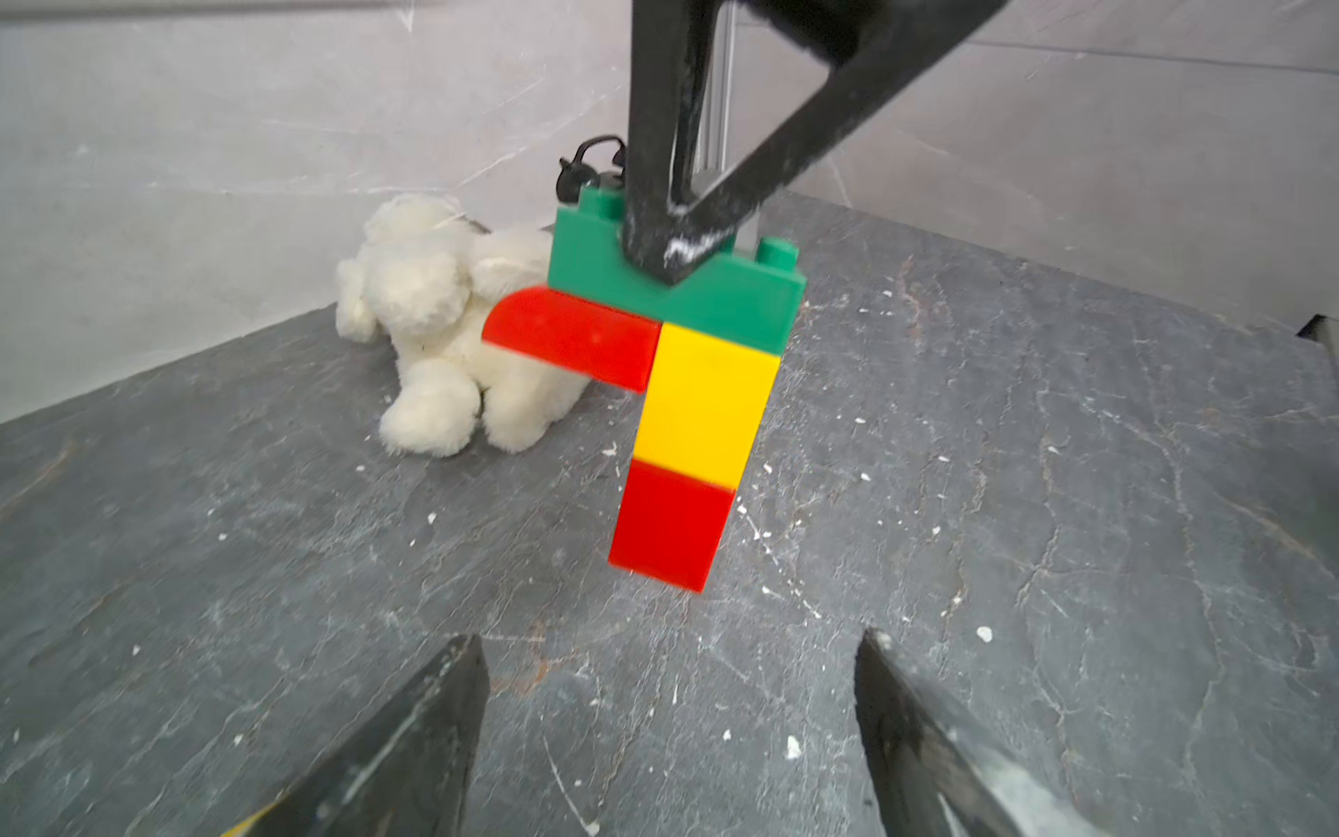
<question>Which one is more distant from the lens: the yellow brick @ (713,379) or the plush toy?</question>
<answer>The plush toy</answer>
<question>What's the camera's distance to the green brick @ (736,300)?</question>
<answer>5 inches</answer>
